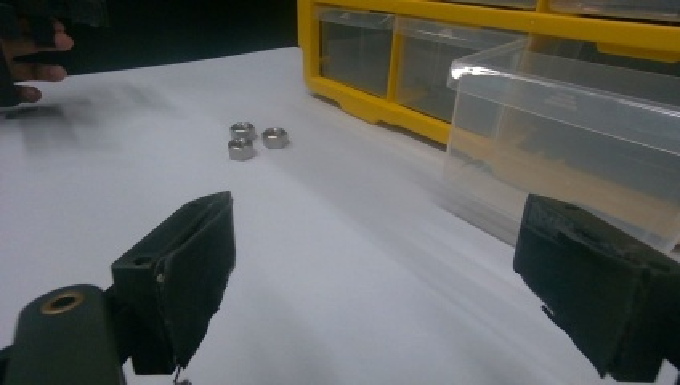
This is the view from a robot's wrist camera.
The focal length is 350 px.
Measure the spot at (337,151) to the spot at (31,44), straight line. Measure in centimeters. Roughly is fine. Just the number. 31
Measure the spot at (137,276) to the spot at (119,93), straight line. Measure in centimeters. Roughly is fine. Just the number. 47
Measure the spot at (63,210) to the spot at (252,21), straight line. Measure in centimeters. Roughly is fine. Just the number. 53
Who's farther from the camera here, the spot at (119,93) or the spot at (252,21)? spot at (252,21)
